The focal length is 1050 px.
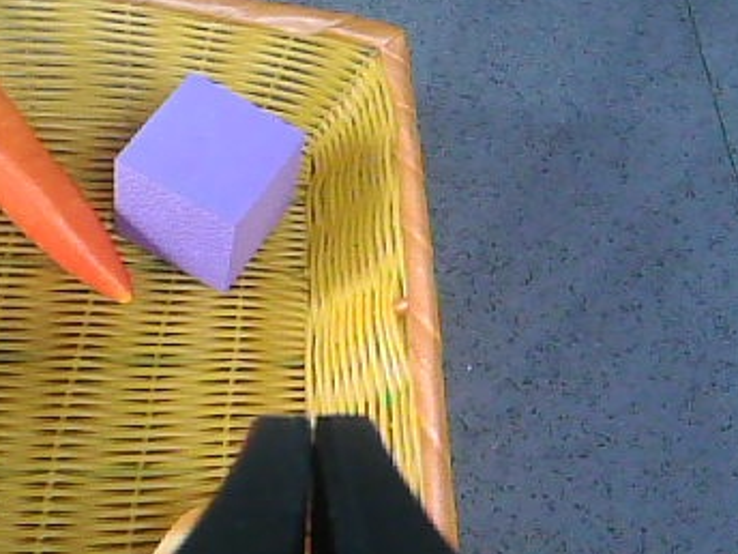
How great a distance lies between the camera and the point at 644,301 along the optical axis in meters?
0.546

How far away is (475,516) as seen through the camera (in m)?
0.464

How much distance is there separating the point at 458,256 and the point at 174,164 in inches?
6.42

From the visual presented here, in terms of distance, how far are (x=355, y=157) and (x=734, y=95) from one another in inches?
10.57

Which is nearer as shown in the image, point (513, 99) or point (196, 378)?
point (196, 378)

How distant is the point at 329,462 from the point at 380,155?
0.391m

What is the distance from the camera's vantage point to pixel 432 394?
1.352 feet

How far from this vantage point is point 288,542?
3.39 inches

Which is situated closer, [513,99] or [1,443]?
[1,443]

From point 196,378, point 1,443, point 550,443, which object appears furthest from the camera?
point 550,443

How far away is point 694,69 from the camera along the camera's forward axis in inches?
25.20

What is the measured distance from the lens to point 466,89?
1.930ft

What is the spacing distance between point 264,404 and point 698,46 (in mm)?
369

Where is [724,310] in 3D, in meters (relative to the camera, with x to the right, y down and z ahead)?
(0.181, 0.017, 0.556)

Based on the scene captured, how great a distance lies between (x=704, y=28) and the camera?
661mm

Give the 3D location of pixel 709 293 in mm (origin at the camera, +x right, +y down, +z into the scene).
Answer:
(175, 8, 559)

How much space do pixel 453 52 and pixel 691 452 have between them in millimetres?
250

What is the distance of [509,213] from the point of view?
21.75 inches

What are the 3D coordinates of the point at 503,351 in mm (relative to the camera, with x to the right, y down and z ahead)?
(64, 35, 510)

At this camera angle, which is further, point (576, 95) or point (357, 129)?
point (576, 95)

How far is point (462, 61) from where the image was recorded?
1.960ft

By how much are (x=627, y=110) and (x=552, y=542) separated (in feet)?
0.859

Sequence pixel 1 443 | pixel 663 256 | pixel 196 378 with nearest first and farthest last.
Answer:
pixel 1 443 < pixel 196 378 < pixel 663 256
